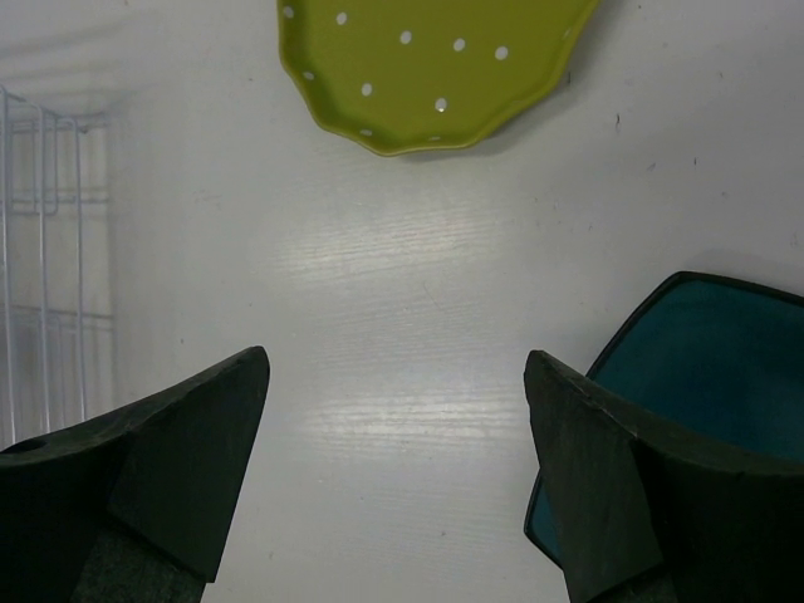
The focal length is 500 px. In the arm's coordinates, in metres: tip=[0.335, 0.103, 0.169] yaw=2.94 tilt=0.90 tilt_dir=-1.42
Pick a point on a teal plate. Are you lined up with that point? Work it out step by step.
Teal plate: at (704, 366)
Going straight down, the gripper lands at: (511, 318)
Offset right in the picture ~ 0.098 m
Offset up in the picture ~ -0.019 m
Picture right, in the arm's axes = (cos(yaw), sin(yaw)) = (cos(2.94), sin(2.94)) = (-0.980, 0.200)
Picture up, in the arm's axes = (-sin(yaw), cos(yaw)) = (-0.200, -0.980)
Move = offset right * picture right + offset up * picture up = 0.098 * (-0.980, 0.200) + (-0.019) * (-0.200, -0.980) = (-0.092, 0.038) m
New position = tip + move = (0.335, 0.103) + (-0.092, 0.038) = (0.243, 0.141) m
Length of the move = sqrt((-0.092)**2 + 0.038**2) = 0.100 m
Lined up (within 0.02 m)? 0.100 >= 0.02, so no
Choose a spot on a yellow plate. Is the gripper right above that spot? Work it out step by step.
Yellow plate: at (427, 64)
Going straight down, the gripper lands at: (511, 318)
Offset right in the picture ~ -0.047 m
Offset up in the picture ~ 0.148 m
Picture right, in the arm's axes = (cos(yaw), sin(yaw)) = (cos(2.94), sin(2.94)) = (-0.980, 0.200)
Picture up, in the arm's axes = (-sin(yaw), cos(yaw)) = (-0.200, -0.980)
Move = offset right * picture right + offset up * picture up = -0.047 * (-0.980, 0.200) + 0.148 * (-0.200, -0.980) = (0.016, -0.154) m
New position = tip + move = (0.335, 0.103) + (0.016, -0.154) = (0.351, -0.051) m
Length of the move = sqrt(0.016**2 + (-0.154)**2) = 0.155 m
Lined up (within 0.02 m)? 0.155 >= 0.02, so no
